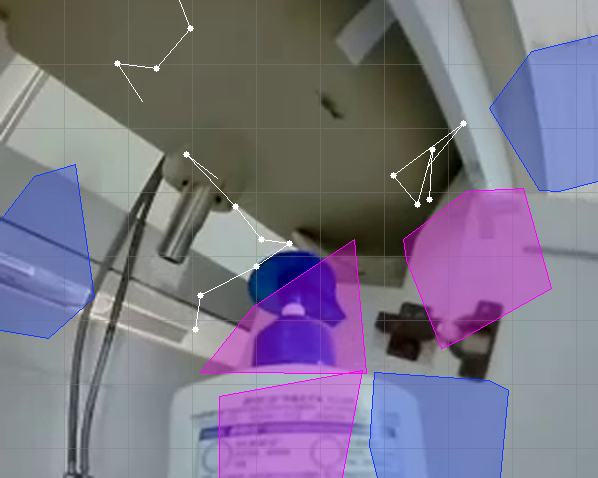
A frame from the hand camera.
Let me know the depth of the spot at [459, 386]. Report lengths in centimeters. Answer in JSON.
{"answer_cm": 22}
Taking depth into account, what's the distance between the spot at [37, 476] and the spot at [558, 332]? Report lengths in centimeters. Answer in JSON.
{"answer_cm": 65}
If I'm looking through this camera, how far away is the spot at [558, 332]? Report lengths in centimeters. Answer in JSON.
{"answer_cm": 20}
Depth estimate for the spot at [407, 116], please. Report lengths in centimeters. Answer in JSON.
{"answer_cm": 26}
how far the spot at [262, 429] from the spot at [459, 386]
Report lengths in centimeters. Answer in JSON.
{"answer_cm": 20}
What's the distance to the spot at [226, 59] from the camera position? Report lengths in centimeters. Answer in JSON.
{"answer_cm": 25}
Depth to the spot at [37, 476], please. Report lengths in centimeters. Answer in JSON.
{"answer_cm": 34}
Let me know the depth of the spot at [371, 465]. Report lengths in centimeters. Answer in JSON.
{"answer_cm": 6}
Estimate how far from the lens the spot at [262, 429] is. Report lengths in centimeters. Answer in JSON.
{"answer_cm": 6}
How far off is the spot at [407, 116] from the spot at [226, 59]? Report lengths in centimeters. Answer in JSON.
{"answer_cm": 14}
